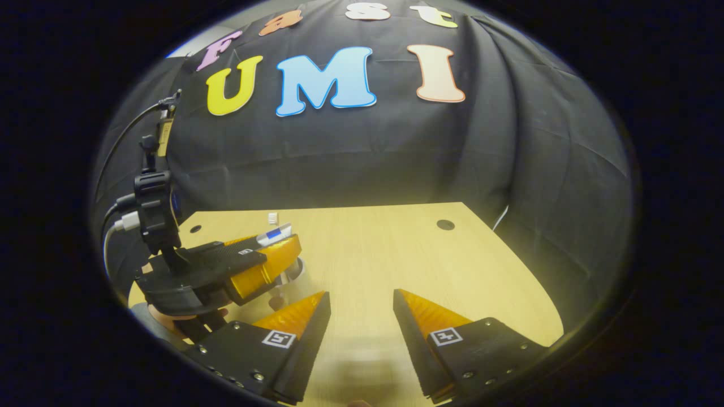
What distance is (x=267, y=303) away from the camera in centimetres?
26.7

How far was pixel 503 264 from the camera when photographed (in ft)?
1.09

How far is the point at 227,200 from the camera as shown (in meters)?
0.67

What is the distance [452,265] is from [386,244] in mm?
175

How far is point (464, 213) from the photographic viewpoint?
57.3 cm

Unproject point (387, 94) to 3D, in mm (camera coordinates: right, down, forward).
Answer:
(78, -429, 490)

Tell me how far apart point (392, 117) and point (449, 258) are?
505 millimetres

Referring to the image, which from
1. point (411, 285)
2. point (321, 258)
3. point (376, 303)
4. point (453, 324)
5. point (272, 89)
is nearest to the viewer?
point (453, 324)

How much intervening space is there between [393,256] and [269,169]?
1.839 feet

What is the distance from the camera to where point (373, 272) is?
364 mm

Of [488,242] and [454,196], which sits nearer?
[488,242]

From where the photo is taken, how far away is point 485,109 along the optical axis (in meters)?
0.46

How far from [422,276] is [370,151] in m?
0.46

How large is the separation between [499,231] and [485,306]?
1.864 ft

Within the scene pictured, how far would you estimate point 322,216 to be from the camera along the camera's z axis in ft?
1.95

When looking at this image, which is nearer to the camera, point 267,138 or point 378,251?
point 378,251

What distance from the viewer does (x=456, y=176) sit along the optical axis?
60.9 centimetres

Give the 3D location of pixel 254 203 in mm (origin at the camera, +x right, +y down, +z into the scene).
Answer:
(-464, -25, 675)

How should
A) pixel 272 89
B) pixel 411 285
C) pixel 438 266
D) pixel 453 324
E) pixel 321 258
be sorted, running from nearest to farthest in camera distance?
pixel 453 324 < pixel 411 285 < pixel 438 266 < pixel 321 258 < pixel 272 89

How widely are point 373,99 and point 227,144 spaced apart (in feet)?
2.01

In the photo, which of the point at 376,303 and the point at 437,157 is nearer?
the point at 376,303

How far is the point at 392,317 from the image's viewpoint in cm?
25.5

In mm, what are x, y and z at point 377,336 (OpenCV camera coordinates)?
(22, 231, 221)
